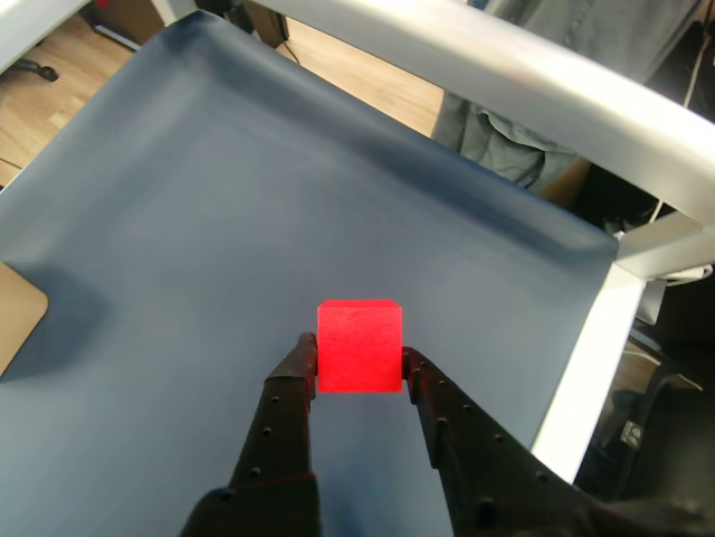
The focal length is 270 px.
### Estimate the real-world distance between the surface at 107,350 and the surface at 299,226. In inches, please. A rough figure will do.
6

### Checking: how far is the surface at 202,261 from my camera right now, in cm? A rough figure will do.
20

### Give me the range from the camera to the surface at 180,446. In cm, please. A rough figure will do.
18

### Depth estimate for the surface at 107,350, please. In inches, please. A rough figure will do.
7

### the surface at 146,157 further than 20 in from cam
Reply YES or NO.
NO

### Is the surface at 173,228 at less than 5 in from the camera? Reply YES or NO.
NO

